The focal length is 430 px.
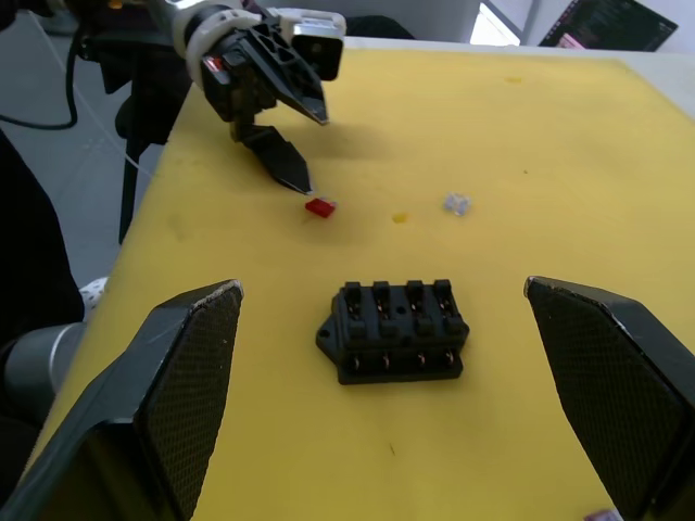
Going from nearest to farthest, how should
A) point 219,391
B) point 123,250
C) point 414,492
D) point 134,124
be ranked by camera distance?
point 219,391, point 414,492, point 123,250, point 134,124

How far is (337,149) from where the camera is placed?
0.356m

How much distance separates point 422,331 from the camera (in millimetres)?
203

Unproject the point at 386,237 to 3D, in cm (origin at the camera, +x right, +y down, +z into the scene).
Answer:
(2.5, -1.4, 28.8)

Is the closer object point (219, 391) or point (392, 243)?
point (219, 391)

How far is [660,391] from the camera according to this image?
61mm

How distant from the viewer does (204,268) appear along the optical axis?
0.253 metres

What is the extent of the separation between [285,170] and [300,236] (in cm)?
6.5

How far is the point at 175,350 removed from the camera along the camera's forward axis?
66 millimetres

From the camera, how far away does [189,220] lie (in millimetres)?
280

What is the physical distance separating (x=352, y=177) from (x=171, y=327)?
272 millimetres

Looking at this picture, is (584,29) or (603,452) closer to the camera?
(603,452)

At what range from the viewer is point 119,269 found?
0.809 ft

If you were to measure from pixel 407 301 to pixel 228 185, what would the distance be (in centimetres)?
16.5

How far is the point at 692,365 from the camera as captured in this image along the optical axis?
0.205 feet

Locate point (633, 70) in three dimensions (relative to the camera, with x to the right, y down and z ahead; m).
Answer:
(0.384, -0.252, 0.562)

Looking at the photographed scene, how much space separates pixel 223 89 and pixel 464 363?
0.235 m

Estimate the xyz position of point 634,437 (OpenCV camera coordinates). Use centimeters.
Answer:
(4.6, 2.9, 6.7)

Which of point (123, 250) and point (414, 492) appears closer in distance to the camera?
point (414, 492)

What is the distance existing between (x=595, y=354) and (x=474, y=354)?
0.525ft

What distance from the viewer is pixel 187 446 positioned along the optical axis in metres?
0.069

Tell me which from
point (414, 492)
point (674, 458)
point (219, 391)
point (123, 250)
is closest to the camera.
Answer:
point (674, 458)

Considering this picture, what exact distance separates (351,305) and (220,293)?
12.7 cm
